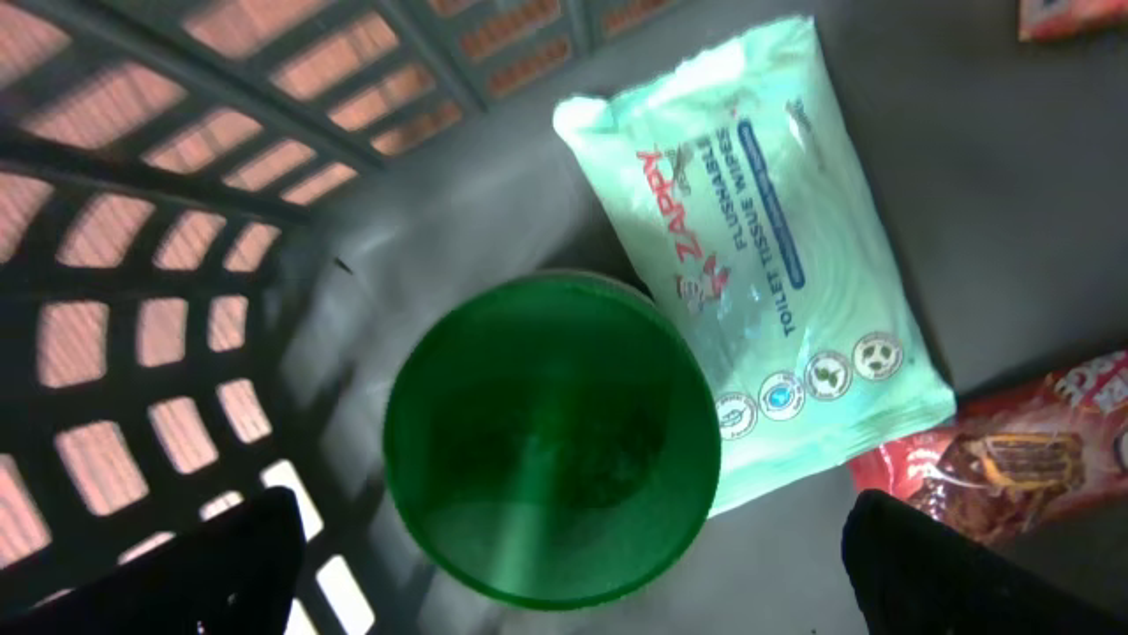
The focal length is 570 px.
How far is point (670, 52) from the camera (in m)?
0.176
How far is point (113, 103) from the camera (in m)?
0.098
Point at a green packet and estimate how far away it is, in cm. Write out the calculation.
Location: (714, 152)
Opposite edges: (680, 65), (840, 463)
Apparent size = √((840 - 680)² + (463 - 65)²) = 429 px
Physical size ≈ 12.8 cm
Depth = focal length · physical size / apparent size = 570 · 12.8 / 429 = 17.0 cm
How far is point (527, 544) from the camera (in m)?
0.112
